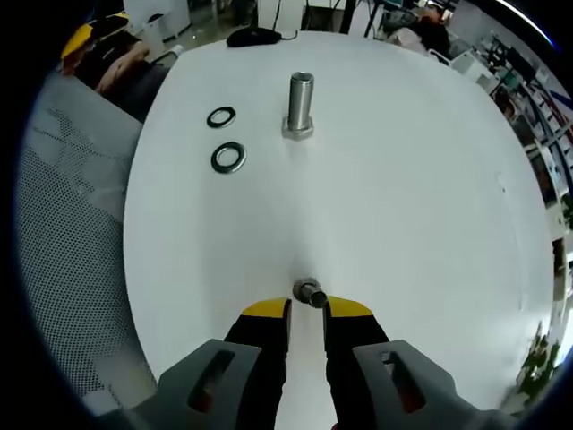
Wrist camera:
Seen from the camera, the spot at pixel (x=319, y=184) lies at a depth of 17 cm.
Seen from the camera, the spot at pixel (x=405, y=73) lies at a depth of 27 cm.
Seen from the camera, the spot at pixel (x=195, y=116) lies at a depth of 19 cm.
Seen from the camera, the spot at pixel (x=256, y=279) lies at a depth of 14 cm.
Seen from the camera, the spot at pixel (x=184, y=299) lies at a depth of 13 cm.
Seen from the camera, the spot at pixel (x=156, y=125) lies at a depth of 19 cm.
